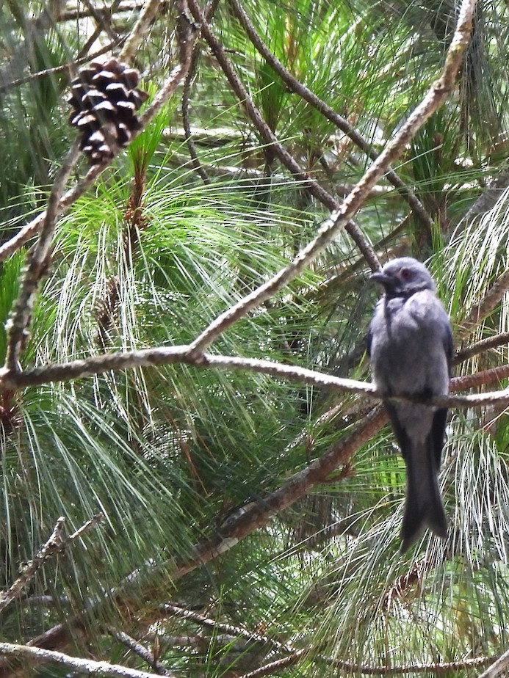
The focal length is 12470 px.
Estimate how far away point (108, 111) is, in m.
9.41
